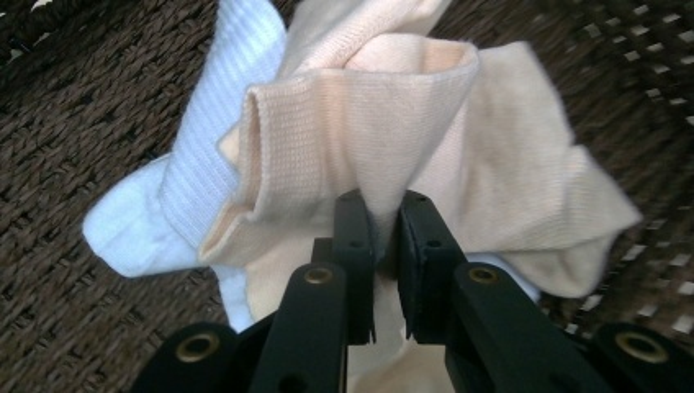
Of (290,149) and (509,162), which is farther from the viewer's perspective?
(509,162)

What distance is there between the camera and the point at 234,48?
0.398ft

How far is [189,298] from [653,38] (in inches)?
9.09

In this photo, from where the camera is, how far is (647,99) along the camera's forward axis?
0.582ft

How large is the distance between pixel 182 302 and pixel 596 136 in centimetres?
20.7

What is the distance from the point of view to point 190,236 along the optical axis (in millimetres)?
125

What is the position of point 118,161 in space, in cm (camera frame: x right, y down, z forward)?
(-9.4, -1.4, 14.7)

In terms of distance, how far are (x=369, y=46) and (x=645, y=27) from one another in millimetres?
147

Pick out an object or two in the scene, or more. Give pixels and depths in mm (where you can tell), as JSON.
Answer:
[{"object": "white sock", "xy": [203, 164], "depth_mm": 121}, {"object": "beige sock", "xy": [393, 123]}]

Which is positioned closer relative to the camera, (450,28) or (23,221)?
(23,221)

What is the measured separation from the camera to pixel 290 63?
3.61 inches

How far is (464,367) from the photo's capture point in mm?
69

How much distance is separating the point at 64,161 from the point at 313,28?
12.0 centimetres

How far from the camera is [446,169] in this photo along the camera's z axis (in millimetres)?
123

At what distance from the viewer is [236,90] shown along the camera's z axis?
0.12 m

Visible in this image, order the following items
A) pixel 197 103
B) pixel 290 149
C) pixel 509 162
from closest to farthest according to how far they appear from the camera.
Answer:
1. pixel 290 149
2. pixel 197 103
3. pixel 509 162

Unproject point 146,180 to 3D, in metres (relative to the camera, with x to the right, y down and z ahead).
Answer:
(-0.075, -0.006, 0.132)

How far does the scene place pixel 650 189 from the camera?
174mm
